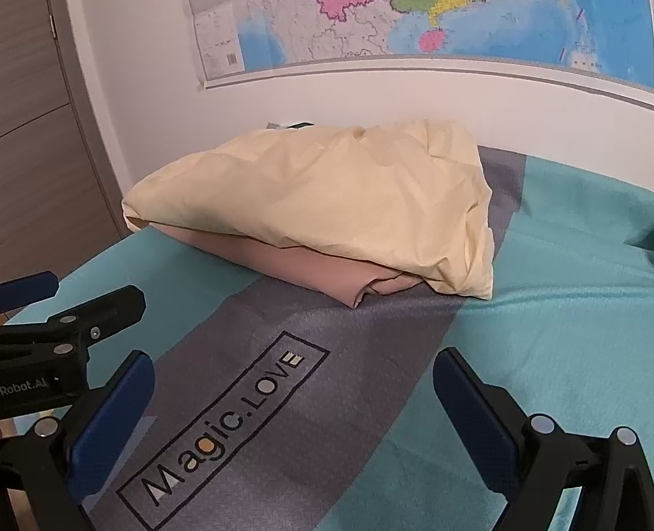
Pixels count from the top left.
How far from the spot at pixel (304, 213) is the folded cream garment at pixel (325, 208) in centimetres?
1.6

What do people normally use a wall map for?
It is normally used to look up places and see where they lie in relation to each other.

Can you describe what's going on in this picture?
Black robot grippers with dark blue pads reach over a teal and grey fabric surface where cream and pink cloths are piled up, with a colourful map on the wall behind.

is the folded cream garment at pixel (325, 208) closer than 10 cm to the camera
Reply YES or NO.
NO.

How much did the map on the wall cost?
The photo can't tell me that.

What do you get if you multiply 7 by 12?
84

